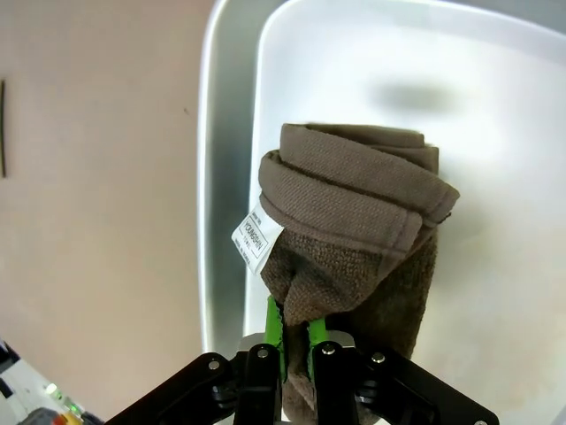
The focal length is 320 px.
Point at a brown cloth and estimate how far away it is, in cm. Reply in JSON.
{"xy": [356, 195], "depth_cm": 10.4}
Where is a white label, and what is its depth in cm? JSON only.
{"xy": [254, 238], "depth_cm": 12.6}
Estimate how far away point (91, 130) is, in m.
0.19
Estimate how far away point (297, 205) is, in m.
0.11
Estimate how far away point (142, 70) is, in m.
0.17
